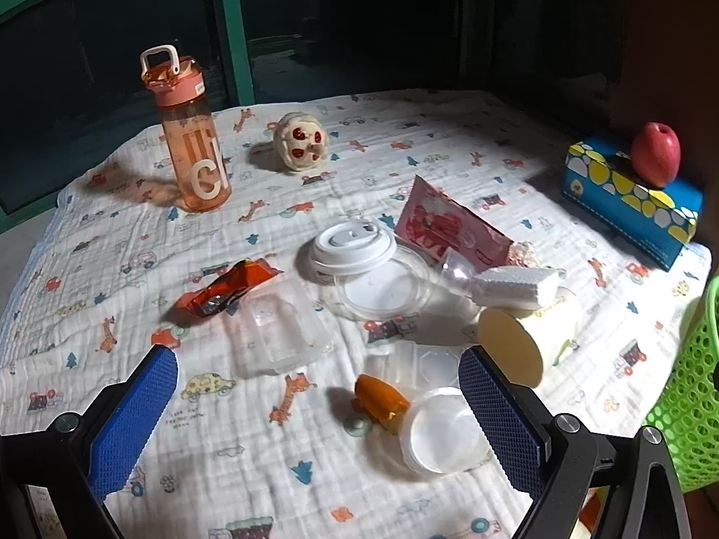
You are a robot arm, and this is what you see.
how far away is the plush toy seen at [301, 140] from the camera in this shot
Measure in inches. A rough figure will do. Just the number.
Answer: 19
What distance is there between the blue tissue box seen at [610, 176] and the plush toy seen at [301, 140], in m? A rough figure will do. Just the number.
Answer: 0.45
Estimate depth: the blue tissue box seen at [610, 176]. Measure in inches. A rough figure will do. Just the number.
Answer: 13
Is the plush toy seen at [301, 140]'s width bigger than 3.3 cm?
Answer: Yes.
